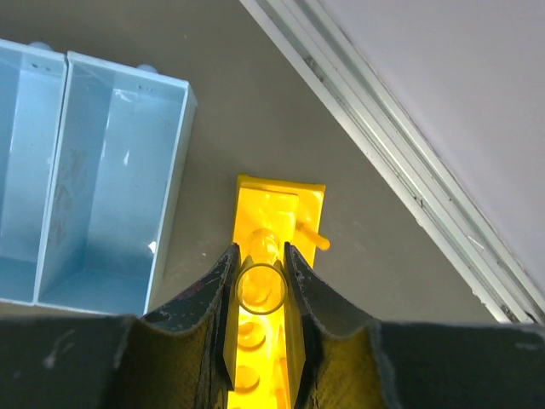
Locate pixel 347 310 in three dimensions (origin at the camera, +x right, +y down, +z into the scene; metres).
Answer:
(0.018, 0.025, 0.079)

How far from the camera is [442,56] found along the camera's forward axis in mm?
244

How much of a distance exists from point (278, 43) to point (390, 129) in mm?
138

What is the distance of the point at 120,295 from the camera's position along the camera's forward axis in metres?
0.26

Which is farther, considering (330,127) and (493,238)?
(493,238)

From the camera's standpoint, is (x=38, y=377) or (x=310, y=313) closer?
(x=38, y=377)

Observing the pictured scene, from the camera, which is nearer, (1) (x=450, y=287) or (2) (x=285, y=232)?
(2) (x=285, y=232)

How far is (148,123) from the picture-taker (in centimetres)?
28.2

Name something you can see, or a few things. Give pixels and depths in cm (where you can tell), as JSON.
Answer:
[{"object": "light-blue tray", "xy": [120, 214], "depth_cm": 28.9}, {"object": "yellow tube rack", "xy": [274, 200], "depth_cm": 20.1}, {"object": "thin clear tube", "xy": [261, 290]}]

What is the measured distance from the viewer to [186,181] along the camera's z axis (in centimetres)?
29.6

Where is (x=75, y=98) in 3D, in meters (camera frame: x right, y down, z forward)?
(-0.130, -0.072, 0.218)

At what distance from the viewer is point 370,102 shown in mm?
327

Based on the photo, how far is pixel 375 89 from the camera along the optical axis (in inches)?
12.98

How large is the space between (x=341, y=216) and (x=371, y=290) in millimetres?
80

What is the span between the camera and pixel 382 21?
0.884ft

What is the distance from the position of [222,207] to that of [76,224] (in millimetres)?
118

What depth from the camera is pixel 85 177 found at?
0.851 feet

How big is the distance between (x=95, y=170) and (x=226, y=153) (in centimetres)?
11.0
